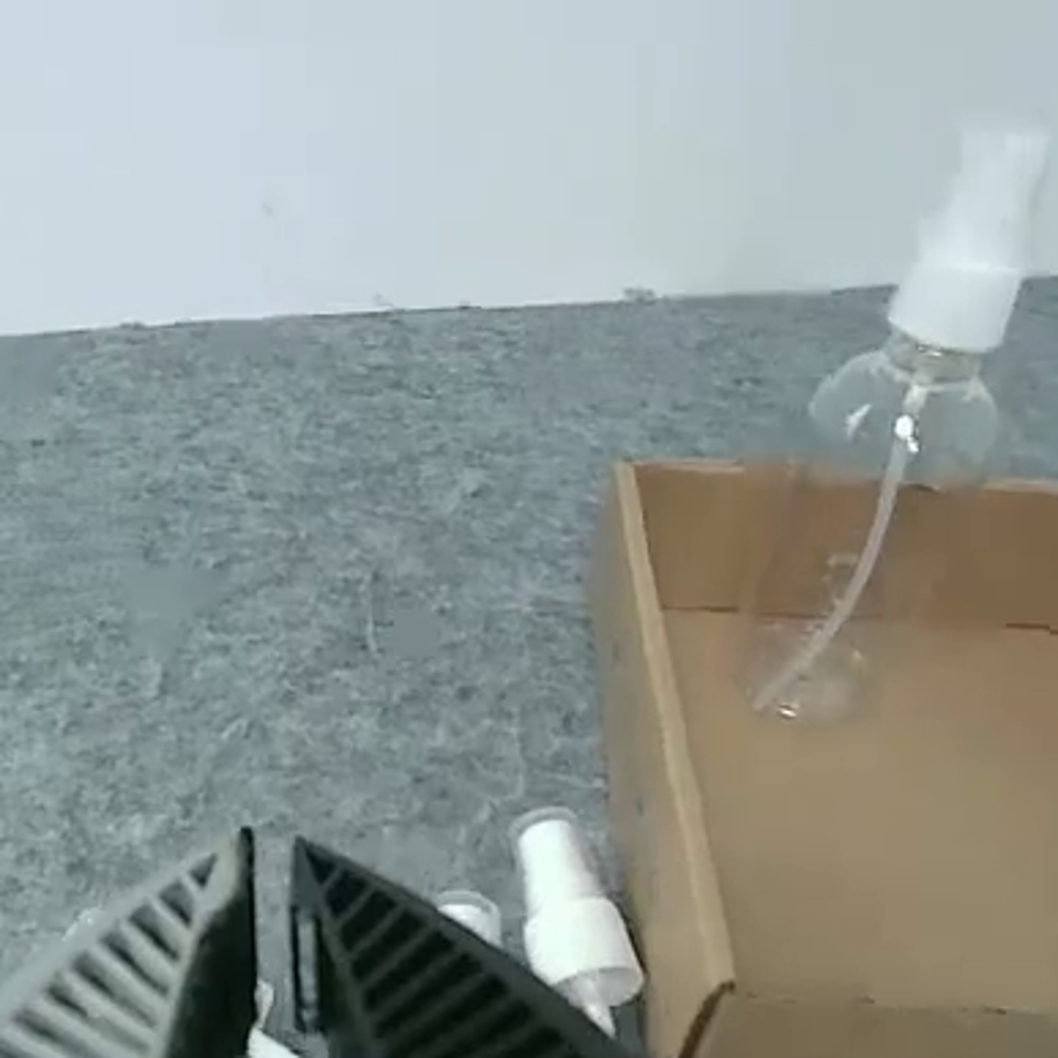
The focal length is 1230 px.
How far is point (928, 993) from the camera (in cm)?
27.7
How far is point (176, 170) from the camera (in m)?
0.436
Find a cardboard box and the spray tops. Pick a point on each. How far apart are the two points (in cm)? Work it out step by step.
Cardboard box: pixel (662, 821), depth ≈ 25.5 cm
Spray tops: pixel (572, 917), depth ≈ 26.3 cm
Gap across the image ≈ 2.8 cm
Depth gap = 26.3 - 25.5 = 0.8 cm
Total distance = sqrt(gap across the image^2 + depth gap^2) = sqrt(2.8^2 + 0.8^2) = 2.9 cm
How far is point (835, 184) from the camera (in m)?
0.488
